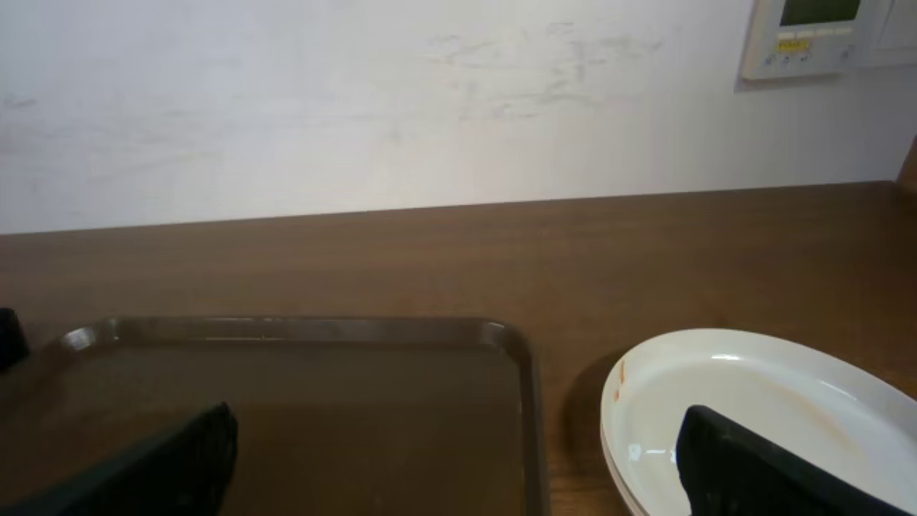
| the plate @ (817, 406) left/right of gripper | right |
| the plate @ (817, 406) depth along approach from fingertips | 158 mm |
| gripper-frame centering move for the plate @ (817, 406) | right: 231 mm, down: 138 mm |
